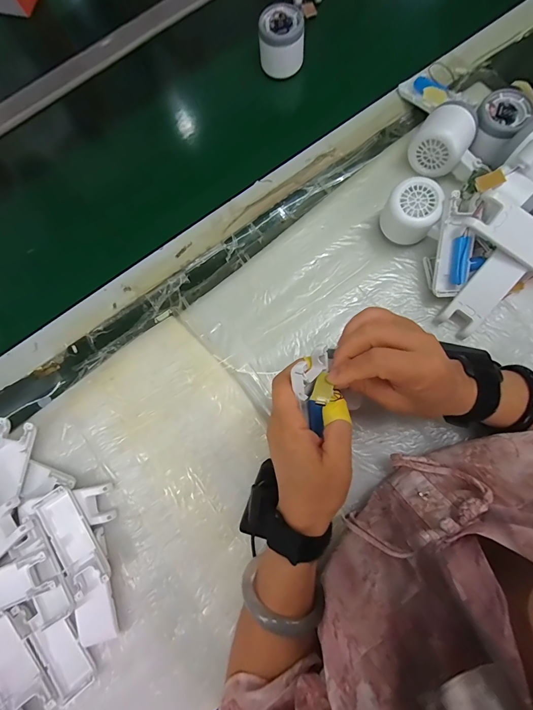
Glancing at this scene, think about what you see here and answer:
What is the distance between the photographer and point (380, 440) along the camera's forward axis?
355 millimetres

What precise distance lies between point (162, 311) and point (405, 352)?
287 millimetres

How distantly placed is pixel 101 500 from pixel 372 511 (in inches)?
11.20

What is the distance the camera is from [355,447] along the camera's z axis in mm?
353

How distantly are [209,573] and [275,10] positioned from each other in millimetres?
675

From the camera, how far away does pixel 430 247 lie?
380mm

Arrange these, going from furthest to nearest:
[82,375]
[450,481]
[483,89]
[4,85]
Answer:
[4,85] → [483,89] → [82,375] → [450,481]

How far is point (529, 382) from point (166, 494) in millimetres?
368

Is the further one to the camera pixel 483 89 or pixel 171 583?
pixel 483 89

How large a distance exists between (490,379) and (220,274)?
0.994 feet

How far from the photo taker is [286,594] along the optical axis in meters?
0.272

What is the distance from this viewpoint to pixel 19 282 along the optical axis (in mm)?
679

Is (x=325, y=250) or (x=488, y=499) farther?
(x=325, y=250)

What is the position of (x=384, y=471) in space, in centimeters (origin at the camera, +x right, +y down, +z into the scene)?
(12.4, 12.4, 34.7)

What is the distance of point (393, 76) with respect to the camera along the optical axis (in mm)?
1474

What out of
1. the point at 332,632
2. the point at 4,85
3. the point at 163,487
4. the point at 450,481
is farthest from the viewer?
the point at 4,85

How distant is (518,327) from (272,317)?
27.2 cm

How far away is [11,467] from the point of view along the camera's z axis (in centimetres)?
36.6

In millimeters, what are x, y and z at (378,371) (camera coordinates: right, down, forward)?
(81, 12, 235)

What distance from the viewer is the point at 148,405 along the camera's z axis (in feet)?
1.210

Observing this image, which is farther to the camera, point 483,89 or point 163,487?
point 483,89

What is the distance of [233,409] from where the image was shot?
1.202ft

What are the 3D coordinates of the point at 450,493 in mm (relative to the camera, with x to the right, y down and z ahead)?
(151, 114, 270)
